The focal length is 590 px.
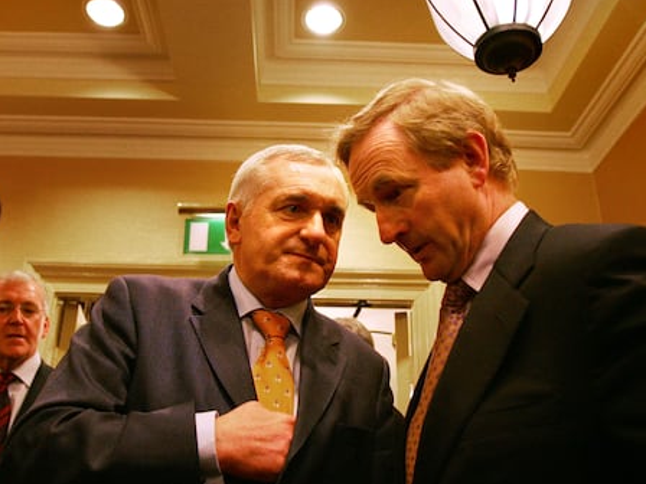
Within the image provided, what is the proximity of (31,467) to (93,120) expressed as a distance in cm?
335

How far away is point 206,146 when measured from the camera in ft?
13.3

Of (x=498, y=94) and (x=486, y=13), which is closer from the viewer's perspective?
(x=486, y=13)

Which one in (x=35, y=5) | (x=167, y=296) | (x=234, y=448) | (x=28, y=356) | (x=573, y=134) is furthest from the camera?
(x=573, y=134)

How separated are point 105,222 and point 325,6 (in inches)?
75.9

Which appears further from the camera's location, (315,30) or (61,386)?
(315,30)

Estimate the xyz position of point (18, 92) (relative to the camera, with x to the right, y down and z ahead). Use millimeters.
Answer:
(-1903, -925, 3686)

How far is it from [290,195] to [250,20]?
1.99 m

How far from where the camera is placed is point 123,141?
4045mm

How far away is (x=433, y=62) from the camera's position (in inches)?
147

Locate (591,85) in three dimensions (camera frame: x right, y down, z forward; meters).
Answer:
(1.59, -0.92, 3.57)

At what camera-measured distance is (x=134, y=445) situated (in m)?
0.97

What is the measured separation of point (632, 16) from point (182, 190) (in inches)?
109

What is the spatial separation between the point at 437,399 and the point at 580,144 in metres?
3.64

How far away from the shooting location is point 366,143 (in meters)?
1.33

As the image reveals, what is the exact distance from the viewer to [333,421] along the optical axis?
3.87 ft

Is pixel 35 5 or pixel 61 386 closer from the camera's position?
pixel 61 386

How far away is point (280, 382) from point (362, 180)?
0.48 m

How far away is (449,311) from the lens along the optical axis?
1.18 metres

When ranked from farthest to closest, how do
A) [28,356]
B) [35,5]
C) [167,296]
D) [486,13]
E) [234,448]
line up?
[35,5] > [28,356] > [486,13] > [167,296] > [234,448]

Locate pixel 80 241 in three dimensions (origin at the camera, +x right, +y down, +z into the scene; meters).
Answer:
(-1.58, 0.00, 3.79)

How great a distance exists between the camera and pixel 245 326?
1331 millimetres

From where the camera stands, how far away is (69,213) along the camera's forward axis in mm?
3852
